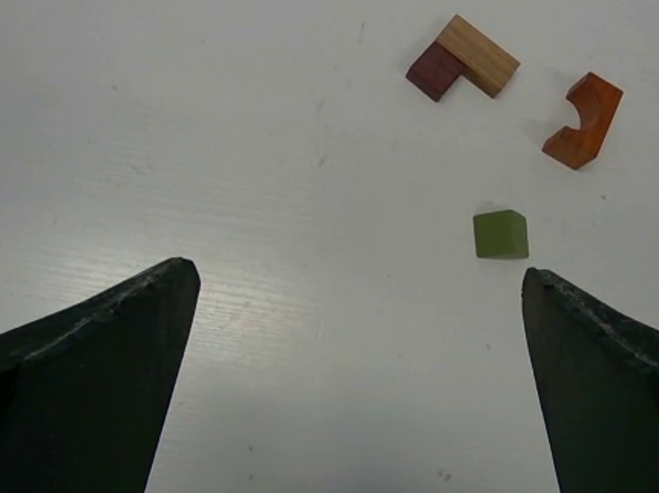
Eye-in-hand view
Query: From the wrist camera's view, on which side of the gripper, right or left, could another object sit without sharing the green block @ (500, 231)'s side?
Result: left
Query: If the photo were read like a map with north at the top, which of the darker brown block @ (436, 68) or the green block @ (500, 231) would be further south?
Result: the green block
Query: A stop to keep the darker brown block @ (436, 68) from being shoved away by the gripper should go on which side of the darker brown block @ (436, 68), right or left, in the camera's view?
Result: right
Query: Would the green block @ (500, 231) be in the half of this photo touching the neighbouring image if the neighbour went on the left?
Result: no
